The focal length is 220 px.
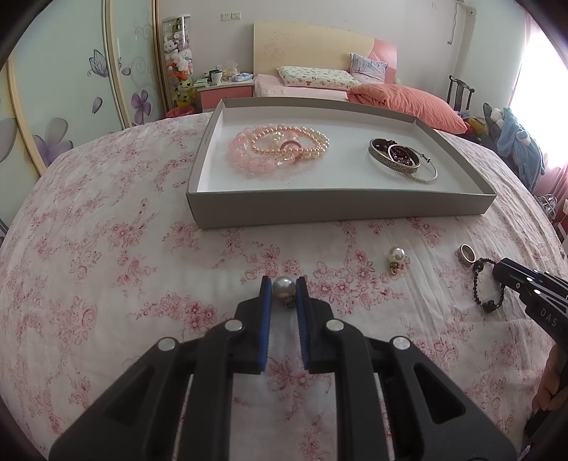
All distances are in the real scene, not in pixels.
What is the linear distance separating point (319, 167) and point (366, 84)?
1.316 metres

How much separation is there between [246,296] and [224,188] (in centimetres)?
9.8

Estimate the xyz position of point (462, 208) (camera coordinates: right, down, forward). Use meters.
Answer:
(0.189, -0.024, 0.171)

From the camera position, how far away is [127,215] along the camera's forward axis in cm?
15.8

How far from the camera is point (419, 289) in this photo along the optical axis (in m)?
0.129

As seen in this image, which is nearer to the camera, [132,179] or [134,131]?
[132,179]

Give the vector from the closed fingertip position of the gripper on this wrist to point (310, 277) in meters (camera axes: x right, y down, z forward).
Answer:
(0.017, -0.006, 0.004)

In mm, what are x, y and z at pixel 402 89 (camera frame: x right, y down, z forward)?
(717, -857, 963)

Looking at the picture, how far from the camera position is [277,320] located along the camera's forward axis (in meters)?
0.116

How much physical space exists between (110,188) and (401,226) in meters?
0.294

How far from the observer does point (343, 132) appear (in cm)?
26.5

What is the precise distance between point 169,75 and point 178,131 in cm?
184.1

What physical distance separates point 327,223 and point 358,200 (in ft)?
0.102

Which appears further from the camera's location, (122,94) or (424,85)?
(424,85)

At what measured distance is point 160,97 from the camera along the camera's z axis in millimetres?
1508

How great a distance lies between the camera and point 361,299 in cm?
12.6

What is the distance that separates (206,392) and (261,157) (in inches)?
7.39

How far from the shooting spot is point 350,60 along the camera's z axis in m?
1.548

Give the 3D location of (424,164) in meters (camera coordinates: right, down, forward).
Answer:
(0.192, -0.092, 0.240)

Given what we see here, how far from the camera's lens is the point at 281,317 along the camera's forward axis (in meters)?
0.117

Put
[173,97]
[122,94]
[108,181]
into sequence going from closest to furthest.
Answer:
[108,181]
[122,94]
[173,97]

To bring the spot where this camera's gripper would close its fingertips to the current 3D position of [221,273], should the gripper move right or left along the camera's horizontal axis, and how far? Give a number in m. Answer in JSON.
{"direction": "left", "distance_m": 0.039}

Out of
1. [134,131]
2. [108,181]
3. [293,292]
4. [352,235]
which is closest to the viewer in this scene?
[293,292]

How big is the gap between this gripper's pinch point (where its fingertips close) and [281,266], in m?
0.015

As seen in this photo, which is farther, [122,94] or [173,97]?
[173,97]

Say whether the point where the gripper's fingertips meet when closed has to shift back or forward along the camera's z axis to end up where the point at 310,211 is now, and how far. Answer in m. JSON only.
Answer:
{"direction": "forward", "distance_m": 0.020}

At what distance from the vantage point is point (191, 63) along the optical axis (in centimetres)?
136.4
